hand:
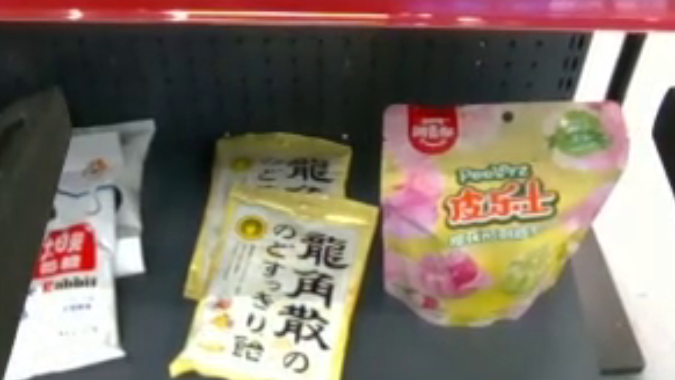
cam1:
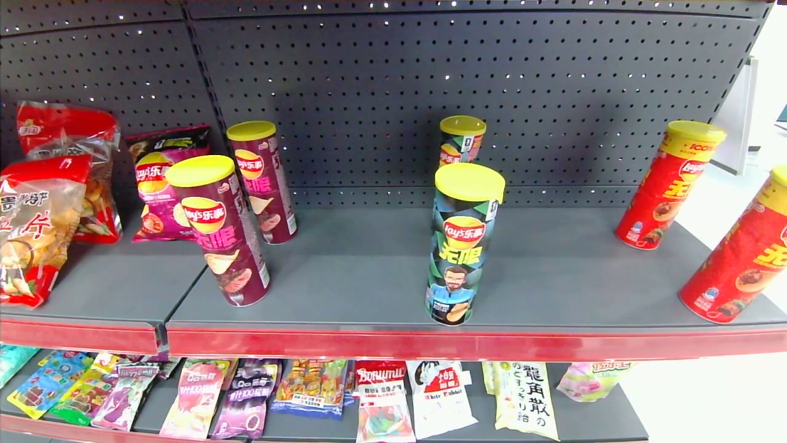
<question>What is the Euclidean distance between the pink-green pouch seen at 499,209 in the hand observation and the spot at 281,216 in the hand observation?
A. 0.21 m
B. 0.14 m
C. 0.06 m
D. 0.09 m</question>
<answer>A</answer>
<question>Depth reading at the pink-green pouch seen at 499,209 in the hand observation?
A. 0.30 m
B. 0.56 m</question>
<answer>B</answer>
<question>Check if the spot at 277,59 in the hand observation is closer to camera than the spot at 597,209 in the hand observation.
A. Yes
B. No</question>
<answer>B</answer>
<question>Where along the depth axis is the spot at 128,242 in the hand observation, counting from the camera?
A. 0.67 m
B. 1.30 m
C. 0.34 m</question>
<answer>A</answer>
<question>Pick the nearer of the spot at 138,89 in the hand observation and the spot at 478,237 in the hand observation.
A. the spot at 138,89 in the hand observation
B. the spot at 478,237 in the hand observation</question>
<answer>B</answer>
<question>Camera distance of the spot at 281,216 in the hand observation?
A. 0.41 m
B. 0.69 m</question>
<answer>B</answer>
